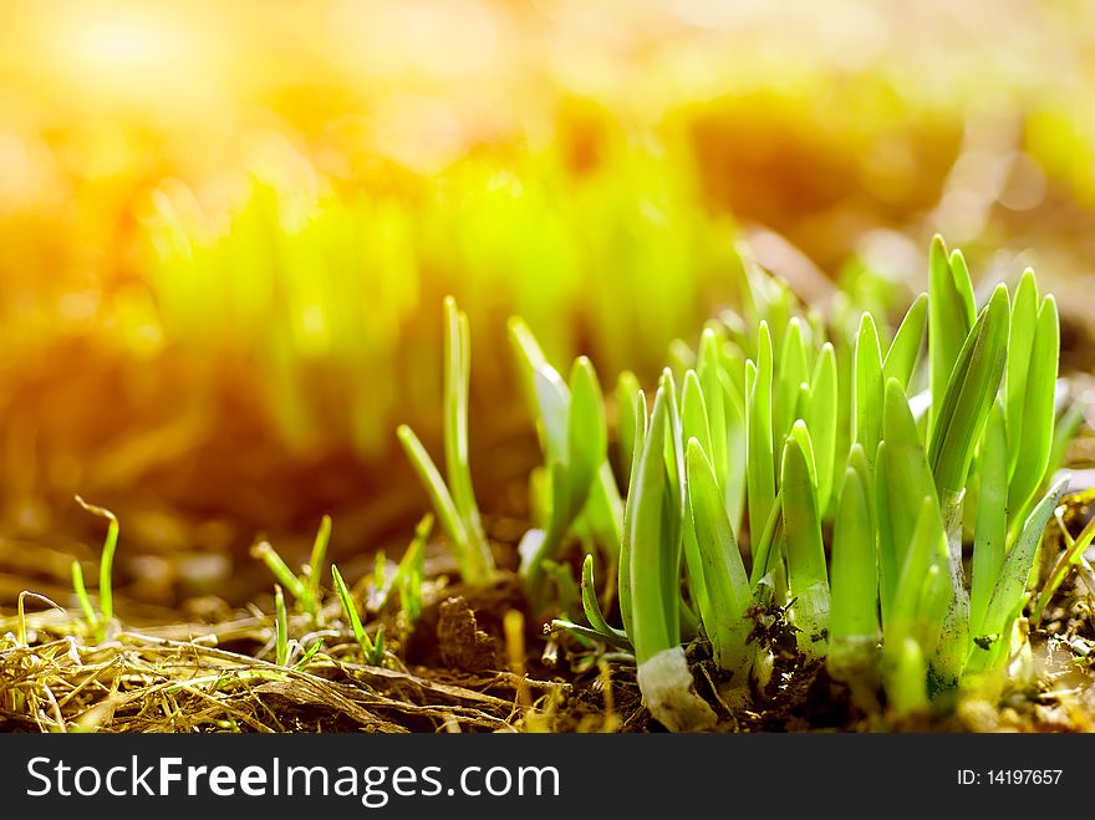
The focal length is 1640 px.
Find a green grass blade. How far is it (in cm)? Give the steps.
Position in the image: (653, 541)
Endpoints: (648, 658), (663, 380)
Apparent span = √((663 − 648)² + (658 − 380)²) = 278 px
Physical span ≈ 7.5 cm
Distance = focal length × physical span / apparent span = 1640 × 7.5 / 278 = 44.2 cm
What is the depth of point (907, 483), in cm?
42.7
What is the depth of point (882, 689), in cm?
44.4
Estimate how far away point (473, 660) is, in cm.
50.7
